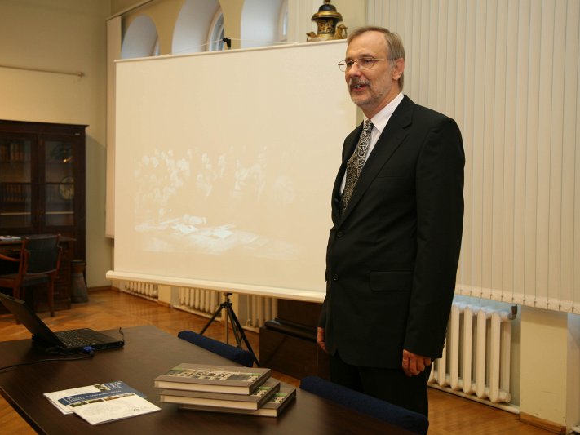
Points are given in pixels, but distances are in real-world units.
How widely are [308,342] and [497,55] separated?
86.9 inches

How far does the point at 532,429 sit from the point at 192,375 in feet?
8.69

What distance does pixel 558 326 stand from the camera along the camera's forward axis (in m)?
3.42

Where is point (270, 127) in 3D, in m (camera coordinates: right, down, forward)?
(-0.11, -0.50, 3.43)

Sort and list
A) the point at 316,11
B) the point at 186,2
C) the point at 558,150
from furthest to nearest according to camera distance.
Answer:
the point at 186,2 → the point at 316,11 → the point at 558,150

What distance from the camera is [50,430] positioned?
1380mm

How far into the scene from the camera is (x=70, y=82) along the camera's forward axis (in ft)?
26.5

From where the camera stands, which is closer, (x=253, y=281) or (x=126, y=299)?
(x=253, y=281)

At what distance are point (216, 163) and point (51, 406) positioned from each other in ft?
7.14

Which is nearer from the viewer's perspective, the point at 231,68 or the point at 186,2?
the point at 231,68

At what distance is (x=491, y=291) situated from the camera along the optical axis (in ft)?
12.1

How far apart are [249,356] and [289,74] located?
1806mm

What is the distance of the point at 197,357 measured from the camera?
6.65 ft

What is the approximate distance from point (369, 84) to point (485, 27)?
2008mm

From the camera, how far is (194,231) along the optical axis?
3626 mm

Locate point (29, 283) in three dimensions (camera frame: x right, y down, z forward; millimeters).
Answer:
(-2648, 672, 6254)

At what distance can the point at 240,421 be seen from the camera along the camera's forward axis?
4.65 feet

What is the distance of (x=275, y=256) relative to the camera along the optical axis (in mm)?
3433

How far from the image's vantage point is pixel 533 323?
3.53 metres

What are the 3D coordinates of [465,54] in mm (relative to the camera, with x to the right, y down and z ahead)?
(1072, -998, 3774)

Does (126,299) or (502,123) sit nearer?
(502,123)

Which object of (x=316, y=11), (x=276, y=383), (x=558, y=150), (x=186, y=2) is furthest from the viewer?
(x=186, y=2)

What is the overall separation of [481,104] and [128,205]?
2.23 m
